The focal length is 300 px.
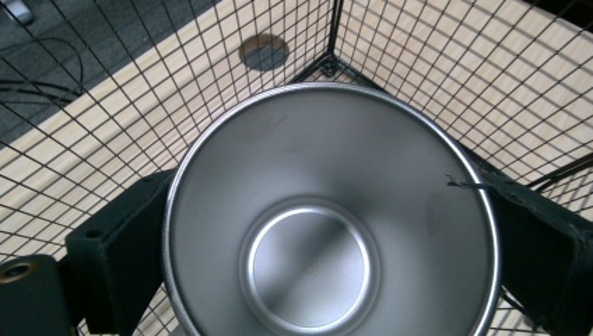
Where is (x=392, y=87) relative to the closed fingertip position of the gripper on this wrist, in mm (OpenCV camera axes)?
(79, -82, 167)

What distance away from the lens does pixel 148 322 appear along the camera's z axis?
197 millimetres

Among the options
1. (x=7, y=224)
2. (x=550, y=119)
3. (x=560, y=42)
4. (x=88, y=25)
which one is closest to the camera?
(x=7, y=224)

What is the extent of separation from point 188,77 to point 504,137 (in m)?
0.29

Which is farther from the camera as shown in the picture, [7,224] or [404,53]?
[404,53]

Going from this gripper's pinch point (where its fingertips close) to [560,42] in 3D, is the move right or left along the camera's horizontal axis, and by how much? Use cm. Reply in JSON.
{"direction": "right", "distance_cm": 26.4}

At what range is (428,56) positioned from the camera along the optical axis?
0.30 meters

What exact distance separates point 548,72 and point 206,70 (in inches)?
13.10

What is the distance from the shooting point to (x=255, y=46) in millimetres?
303

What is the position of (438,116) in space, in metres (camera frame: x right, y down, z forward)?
(0.125, -0.045, 0.268)

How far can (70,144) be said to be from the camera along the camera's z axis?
0.824 feet

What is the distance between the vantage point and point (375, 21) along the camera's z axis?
32.3cm

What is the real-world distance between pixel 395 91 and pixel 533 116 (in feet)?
0.42

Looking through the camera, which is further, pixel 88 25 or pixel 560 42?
pixel 88 25

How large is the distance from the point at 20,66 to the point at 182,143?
4.086 feet

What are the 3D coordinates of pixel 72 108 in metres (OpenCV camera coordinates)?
(-0.199, -0.053, 0.267)

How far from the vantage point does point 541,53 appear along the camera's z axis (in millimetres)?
308

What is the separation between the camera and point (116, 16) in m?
1.17

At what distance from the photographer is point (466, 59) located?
301 millimetres

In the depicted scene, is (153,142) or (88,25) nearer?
(153,142)

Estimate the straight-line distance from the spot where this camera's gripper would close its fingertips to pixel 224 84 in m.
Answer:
0.20

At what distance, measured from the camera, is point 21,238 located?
217mm

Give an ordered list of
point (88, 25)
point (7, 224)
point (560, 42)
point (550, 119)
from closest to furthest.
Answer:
point (7, 224) → point (550, 119) → point (560, 42) → point (88, 25)

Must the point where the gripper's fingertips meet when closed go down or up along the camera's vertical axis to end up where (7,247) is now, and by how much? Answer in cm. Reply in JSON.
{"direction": "down", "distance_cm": 4.9}

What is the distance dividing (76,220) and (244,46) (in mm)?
210

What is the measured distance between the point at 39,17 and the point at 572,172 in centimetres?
162.8

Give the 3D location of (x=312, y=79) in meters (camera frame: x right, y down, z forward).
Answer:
(0.015, -0.083, 0.284)
